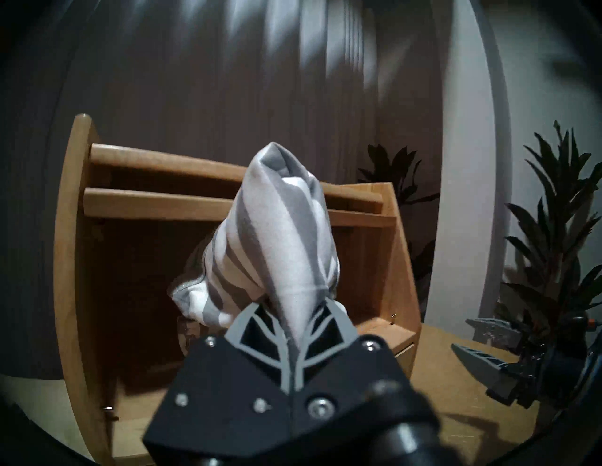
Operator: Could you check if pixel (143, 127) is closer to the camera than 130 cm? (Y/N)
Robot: Y.
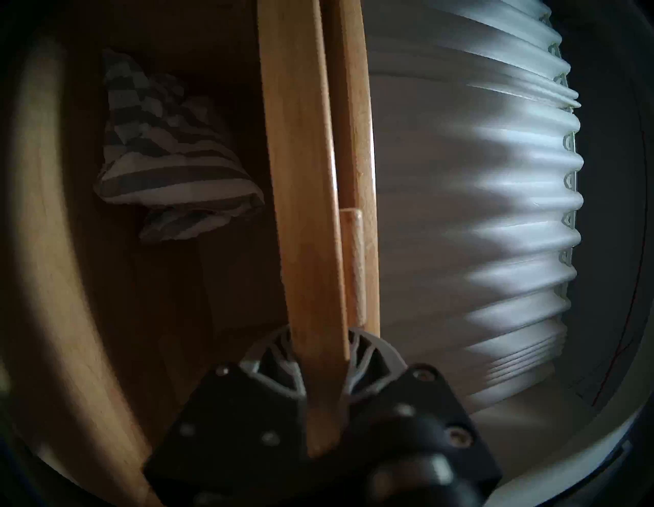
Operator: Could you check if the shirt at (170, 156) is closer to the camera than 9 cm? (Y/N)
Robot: N.
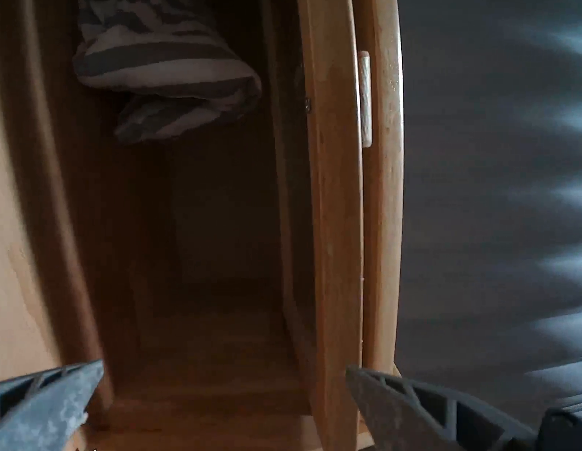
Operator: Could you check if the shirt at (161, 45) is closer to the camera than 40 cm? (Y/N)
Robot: Y.
